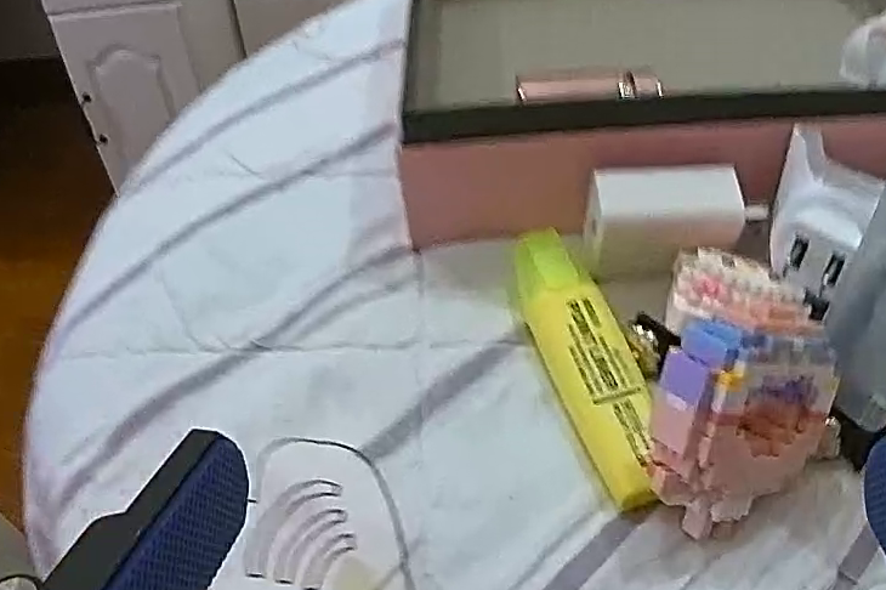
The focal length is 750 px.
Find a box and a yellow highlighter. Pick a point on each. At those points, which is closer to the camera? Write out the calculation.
Box: pixel (711, 15), depth ≈ 41.2 cm
Yellow highlighter: pixel (577, 333), depth ≈ 22.5 cm
Depths: 22.5 < 41.2
Closer: yellow highlighter
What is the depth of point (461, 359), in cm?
23.1
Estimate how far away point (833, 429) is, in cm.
20.1
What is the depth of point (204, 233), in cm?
27.3
